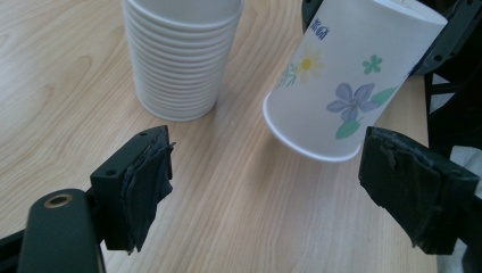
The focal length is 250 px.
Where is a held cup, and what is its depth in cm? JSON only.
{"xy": [352, 85], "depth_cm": 12.0}
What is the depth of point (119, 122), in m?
0.196
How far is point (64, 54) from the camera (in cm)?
21.4
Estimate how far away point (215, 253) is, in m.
0.167
